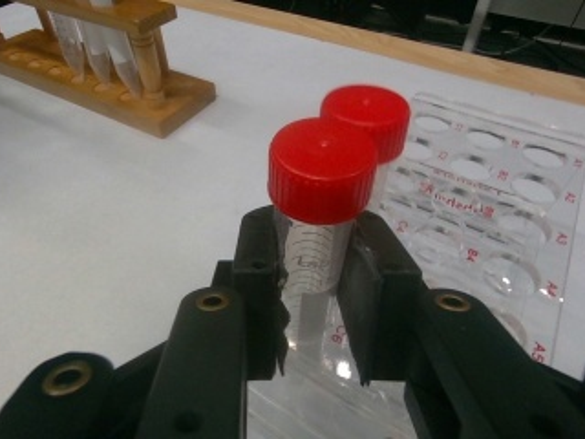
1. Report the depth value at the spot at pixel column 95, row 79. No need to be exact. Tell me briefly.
About 33 centimeters.
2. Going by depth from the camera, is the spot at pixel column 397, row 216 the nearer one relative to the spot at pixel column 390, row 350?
no
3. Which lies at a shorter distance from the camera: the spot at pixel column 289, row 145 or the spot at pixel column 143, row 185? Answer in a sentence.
The spot at pixel column 289, row 145 sits closer.
